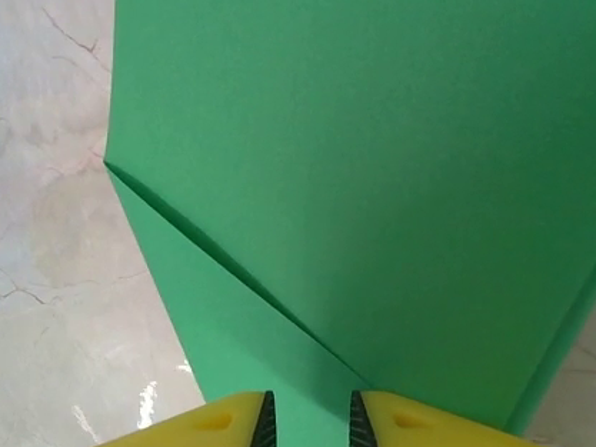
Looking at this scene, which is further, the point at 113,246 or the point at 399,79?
the point at 113,246

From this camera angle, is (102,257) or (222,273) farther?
(102,257)

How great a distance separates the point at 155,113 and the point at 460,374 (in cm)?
7.3

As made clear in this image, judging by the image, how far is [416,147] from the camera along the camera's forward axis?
81mm

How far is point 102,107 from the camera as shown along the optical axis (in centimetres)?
11.7

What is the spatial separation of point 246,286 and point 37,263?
73mm

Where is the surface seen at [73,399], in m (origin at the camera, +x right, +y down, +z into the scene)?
(-0.065, 0.051, 0.164)

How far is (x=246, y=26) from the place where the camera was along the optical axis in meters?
0.09

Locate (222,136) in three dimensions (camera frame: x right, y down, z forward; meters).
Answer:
(-0.014, -0.016, 0.101)

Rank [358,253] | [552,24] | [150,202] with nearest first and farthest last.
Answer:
[552,24], [358,253], [150,202]

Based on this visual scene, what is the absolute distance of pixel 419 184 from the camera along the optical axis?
8.3cm

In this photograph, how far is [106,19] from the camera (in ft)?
0.36

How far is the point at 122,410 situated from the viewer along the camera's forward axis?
152 mm

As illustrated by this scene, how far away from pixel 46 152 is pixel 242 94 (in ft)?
0.21

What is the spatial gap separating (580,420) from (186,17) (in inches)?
3.58

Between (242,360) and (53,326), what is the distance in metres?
0.07

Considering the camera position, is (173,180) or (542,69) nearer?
(542,69)

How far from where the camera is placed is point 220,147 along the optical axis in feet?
0.33

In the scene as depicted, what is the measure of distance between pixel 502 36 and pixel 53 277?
12.6 cm

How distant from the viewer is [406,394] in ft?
0.31

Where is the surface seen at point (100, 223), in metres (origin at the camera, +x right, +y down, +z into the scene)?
(-0.046, 0.000, 0.130)

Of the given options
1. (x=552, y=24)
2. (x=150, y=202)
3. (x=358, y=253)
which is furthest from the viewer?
(x=150, y=202)

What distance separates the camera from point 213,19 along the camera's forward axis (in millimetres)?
93
